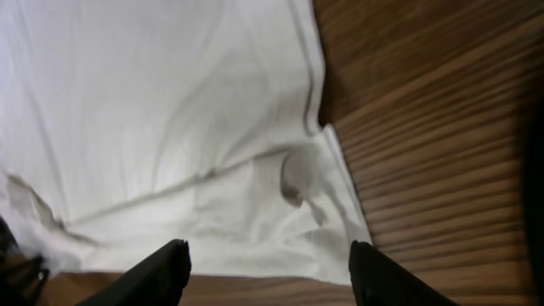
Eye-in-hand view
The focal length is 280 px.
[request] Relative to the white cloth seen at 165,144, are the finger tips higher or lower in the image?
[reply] lower
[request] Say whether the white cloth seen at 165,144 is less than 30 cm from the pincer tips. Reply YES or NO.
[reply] YES
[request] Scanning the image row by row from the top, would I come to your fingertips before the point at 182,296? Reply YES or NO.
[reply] YES
